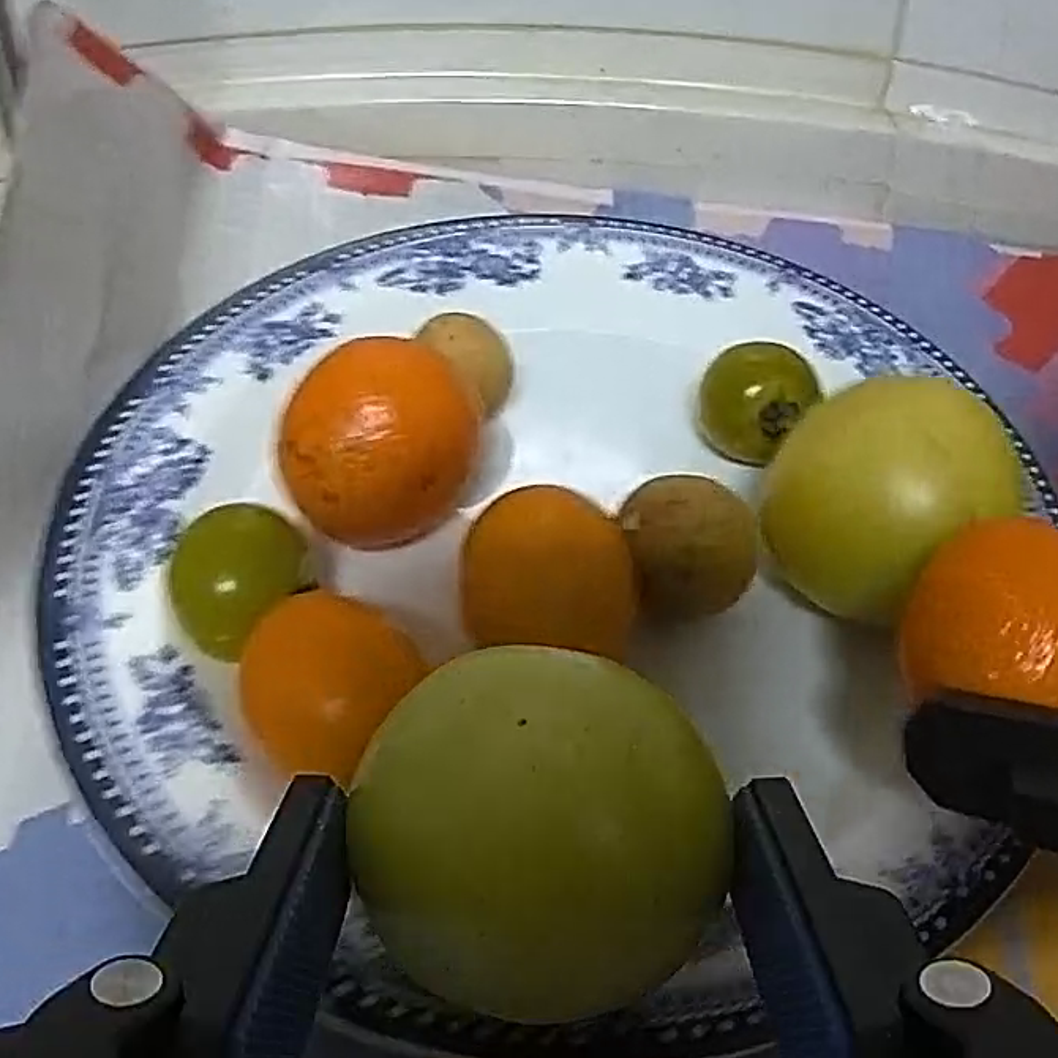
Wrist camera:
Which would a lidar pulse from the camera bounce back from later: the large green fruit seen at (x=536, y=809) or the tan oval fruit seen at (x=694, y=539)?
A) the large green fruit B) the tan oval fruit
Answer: B)
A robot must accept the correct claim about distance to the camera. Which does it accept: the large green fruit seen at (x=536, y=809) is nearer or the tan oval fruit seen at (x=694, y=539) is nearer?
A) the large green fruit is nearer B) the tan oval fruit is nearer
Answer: A)
